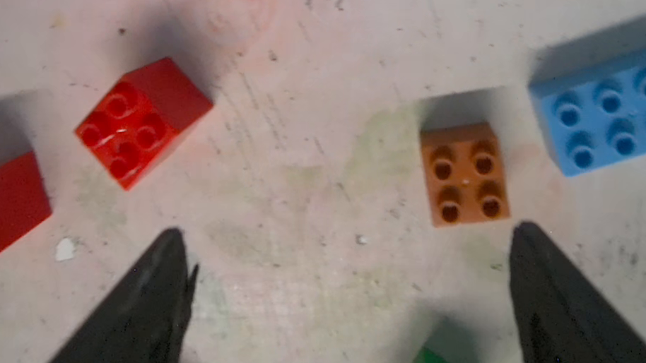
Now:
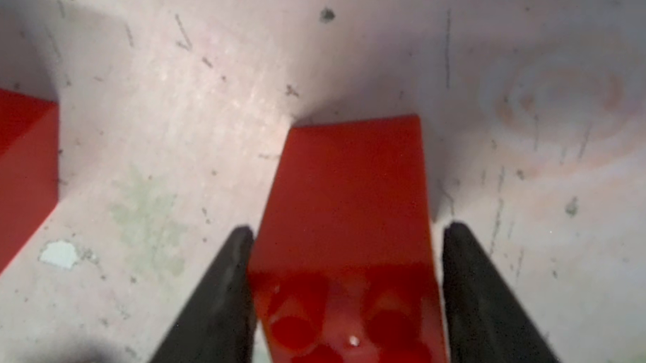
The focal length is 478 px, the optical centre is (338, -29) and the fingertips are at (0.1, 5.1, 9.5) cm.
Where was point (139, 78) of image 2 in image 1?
[62, 113]
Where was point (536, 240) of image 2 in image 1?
[271, 84]
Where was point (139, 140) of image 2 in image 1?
[75, 148]
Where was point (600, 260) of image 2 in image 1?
[306, 76]
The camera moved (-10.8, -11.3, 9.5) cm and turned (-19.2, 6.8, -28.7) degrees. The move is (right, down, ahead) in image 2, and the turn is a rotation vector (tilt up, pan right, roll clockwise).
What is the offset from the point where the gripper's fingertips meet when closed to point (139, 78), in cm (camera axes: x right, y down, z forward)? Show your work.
Match in image 1: (62, 113)
Lens distortion: small
With the camera's turn undone = (62, 113) rotated by (19.2, -6.8, 28.7) degrees = (-18, -217)
Parallax in y = -217 - 78 = -295 px
Pixels from centre = -217 - (-29) = -188 px
Depth = (focal length × move down - pixels from centre × move ahead) / parallax = (478 × (-11.3) - (-188) × 9.5) / (-295) = (-5401.4 - (-1786)) / (-295) = -3615.4 / (-295) = 12.3 cm
Right of the camera = (x - centre x) × depth / focal length = (139 - 338) × 12.3 / 478 = -5.1 cm
Down from the camera = (y - centre y) × depth / focal length = (78 - (-29)) × 12.3 / 478 = 2.8 cm
From the fingertips = (right, down, depth) - fingertips = (-5.1, 2.8, 12.3) - (0.1, 5.1, 9.5) = (-5.2, -2.3, 2.8) cm
Would the fingertips close on that exact spot? no
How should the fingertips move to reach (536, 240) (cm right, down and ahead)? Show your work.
Match in image 1: (271, 84)
Lens distortion: small
With the camera's turn undone = (271, 84) rotated by (19.2, -6.8, 28.7) degrees = (207, -132)
Parallax in y = -132 - 240 = -372 px
Pixels from centre = -132 - (-29) = -103 px
Depth = (focal length × move down - pixels from centre × move ahead) / parallax = (478 × (-11.3) - (-103) × 9.5) / (-372) = (-5401.4 - (-978.5)) / (-372) = -4422.9 / (-372) = 11.9 cm
Right of the camera ≈ 4.9 cm
Down from the camera ≈ 6.2 cm
From the fingertips = (right, down, depth) - fingertips = (4.9, 6.2, 11.9) - (0.1, 5.1, 9.5) = (4.8, 1.1, 2.4) cm
Would the fingertips close on that exact spot? no
